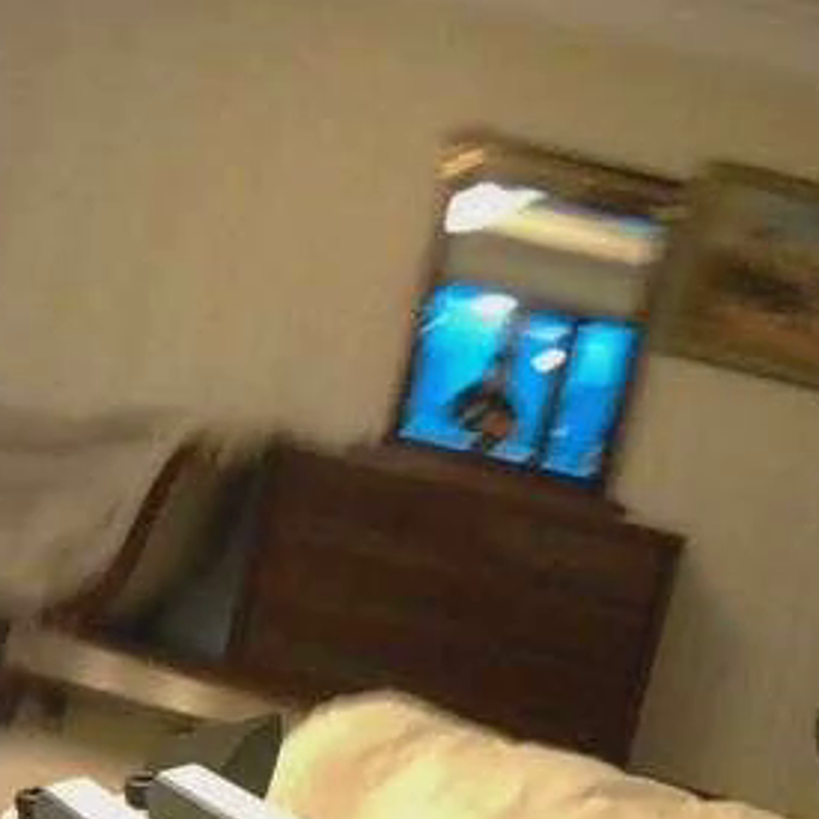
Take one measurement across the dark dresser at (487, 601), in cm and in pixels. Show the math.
Real size ≈ 109.5 cm
Edges: (255, 553), (657, 637)
Apparent size = √((657 − 255)² + (637 − 553)²) = 411 px
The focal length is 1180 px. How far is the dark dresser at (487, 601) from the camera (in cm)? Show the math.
Depth = focal length × real size ÷ apparent size = 1180 × 109.5 ÷ 411 = 314.4 cm
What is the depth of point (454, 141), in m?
3.542
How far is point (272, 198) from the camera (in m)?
3.575
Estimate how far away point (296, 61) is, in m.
3.552
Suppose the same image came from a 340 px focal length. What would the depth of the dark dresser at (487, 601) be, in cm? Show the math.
Depth = focal length × real size ÷ apparent size = 340 × 109.5 ÷ 411 = 90.6 cm
